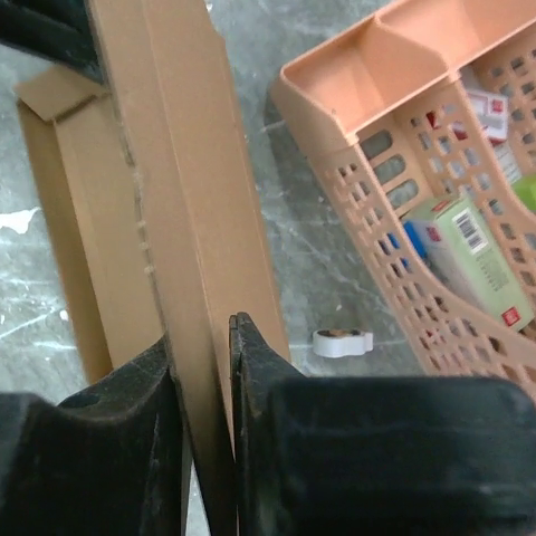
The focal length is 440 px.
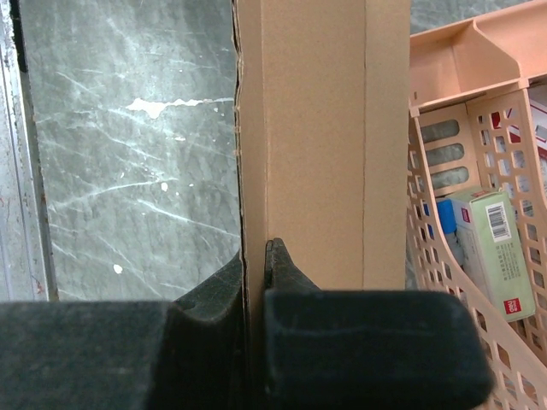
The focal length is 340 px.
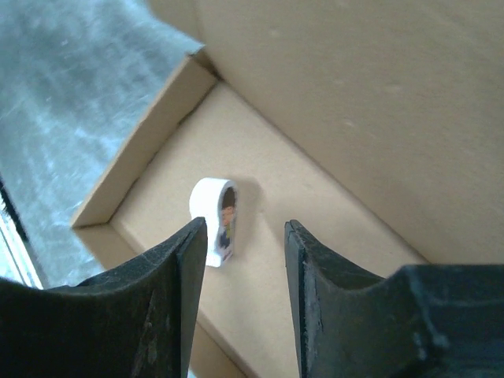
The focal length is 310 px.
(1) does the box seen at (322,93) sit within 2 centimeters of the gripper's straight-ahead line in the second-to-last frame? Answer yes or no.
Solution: no
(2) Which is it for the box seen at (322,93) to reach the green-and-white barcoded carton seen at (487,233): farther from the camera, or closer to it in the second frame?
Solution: farther
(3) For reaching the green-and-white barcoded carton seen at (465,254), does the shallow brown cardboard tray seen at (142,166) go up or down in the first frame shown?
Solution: down
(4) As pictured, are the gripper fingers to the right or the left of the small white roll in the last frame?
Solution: right
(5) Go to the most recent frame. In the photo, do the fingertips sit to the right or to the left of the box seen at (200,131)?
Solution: right
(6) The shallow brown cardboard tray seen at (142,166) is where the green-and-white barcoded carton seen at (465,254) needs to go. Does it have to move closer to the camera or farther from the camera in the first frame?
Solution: closer
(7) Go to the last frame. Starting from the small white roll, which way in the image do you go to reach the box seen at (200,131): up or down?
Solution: up
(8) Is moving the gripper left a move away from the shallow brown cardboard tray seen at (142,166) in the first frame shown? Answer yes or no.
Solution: no
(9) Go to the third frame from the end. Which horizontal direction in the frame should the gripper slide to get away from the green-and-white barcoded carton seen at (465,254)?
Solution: left
